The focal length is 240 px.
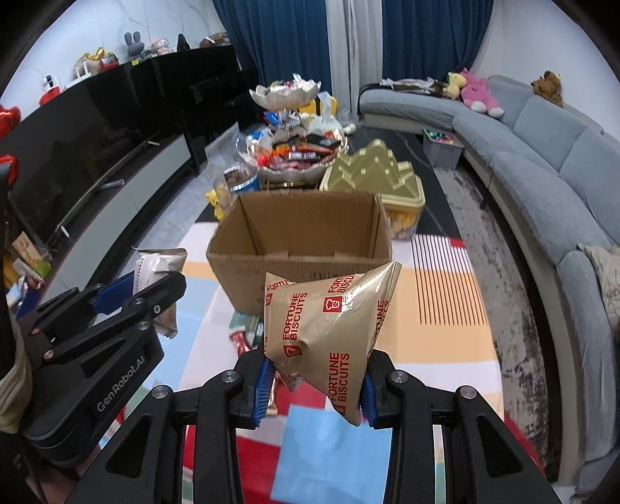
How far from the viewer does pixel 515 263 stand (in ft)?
2.877

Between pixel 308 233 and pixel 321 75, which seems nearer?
pixel 308 233

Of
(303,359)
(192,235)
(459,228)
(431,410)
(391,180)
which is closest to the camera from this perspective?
(431,410)

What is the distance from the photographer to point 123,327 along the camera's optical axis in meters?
0.084

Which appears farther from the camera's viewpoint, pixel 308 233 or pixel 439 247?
pixel 439 247

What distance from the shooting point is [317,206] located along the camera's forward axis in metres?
0.377

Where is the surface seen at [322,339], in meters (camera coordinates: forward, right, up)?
(0.080, 0.003, -0.025)

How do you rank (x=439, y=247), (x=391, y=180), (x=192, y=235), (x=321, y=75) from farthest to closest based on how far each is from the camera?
(x=321, y=75) > (x=192, y=235) > (x=439, y=247) > (x=391, y=180)

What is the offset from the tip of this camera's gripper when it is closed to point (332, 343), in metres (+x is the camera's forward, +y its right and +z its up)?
(-0.049, 0.005, 0.010)

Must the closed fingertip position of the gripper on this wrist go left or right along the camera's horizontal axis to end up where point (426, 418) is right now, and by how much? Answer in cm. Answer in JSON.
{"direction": "right", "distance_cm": 3.3}

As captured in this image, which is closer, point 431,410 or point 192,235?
point 431,410

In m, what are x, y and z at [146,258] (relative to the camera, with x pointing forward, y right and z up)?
(0.131, -0.112, 0.006)

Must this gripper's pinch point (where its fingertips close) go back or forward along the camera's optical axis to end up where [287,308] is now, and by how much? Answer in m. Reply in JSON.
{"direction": "back", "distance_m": 0.038}

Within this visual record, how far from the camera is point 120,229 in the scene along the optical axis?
1006mm

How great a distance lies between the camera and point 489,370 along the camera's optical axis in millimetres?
289

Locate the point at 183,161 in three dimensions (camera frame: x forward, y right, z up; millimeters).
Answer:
(1443, -956, 778)

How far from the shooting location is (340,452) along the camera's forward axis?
0.249 metres

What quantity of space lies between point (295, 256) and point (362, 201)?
177 mm

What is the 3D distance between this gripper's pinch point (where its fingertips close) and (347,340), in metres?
0.053

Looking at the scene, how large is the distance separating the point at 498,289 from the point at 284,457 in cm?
102.1

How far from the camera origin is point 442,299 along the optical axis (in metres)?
0.387

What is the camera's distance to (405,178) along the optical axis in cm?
39.8

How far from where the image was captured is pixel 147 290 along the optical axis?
0.371ft

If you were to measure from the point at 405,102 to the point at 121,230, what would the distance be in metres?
2.099

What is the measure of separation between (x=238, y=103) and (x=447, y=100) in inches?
71.37

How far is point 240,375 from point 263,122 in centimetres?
281.3

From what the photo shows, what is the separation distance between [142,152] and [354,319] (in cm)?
192.1
